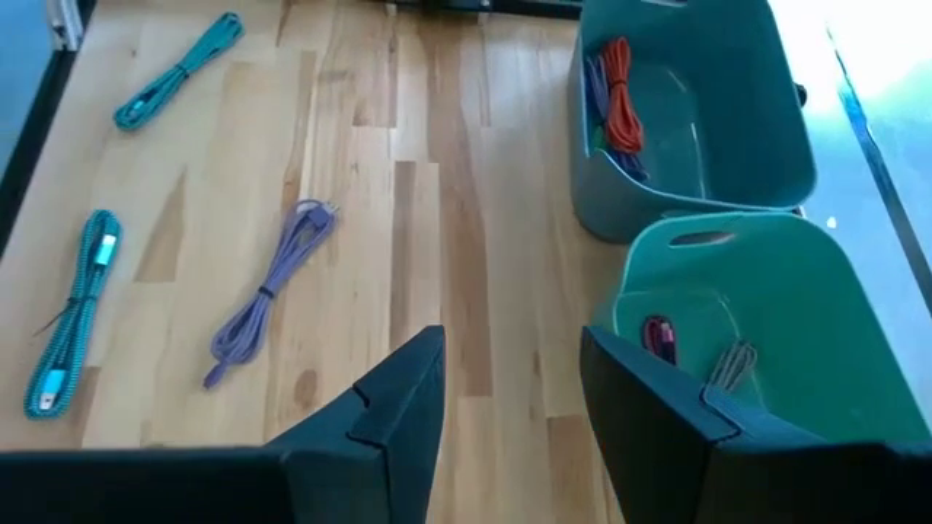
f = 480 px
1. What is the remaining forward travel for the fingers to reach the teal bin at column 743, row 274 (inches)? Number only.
12
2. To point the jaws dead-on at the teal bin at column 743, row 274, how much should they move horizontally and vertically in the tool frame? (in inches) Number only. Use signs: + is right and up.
9, -4
